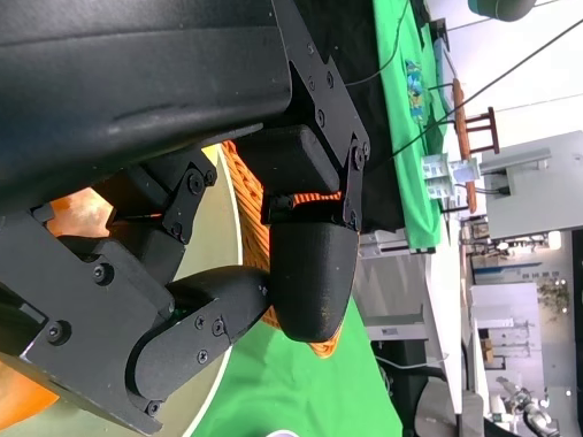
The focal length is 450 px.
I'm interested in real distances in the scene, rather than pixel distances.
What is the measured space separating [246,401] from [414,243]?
756mm

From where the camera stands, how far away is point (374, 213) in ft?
3.471

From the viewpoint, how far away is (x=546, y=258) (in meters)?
6.242

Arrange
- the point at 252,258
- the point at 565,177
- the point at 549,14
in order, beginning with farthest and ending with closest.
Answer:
the point at 549,14 → the point at 565,177 → the point at 252,258

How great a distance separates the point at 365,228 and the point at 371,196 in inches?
3.67

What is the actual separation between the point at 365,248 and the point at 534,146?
0.801 metres

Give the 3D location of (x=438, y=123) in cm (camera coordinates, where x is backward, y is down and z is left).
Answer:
(-117.3, -24.6, -38.2)

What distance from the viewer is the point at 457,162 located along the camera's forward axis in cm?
101.7

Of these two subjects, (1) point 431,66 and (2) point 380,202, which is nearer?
(2) point 380,202

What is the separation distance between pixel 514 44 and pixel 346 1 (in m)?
1.334

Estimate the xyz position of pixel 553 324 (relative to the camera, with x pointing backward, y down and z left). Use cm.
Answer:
(-596.2, 144.2, -356.0)

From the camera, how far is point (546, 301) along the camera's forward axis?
19.998ft

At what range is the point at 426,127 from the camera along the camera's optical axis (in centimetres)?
108.6

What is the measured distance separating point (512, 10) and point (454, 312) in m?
0.951

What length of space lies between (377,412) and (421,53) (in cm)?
92.6

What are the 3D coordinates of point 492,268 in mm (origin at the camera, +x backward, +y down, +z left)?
(-6503, 730, -2941)

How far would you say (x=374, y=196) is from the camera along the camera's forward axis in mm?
1034

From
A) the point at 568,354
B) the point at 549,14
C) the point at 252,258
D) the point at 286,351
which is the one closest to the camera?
the point at 252,258

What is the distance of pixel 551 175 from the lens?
1410 mm

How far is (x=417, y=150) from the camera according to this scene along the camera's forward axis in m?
1.002

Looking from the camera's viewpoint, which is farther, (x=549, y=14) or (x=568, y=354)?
(x=568, y=354)

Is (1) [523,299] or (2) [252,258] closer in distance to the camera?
(2) [252,258]

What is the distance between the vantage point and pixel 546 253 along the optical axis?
624.7 centimetres
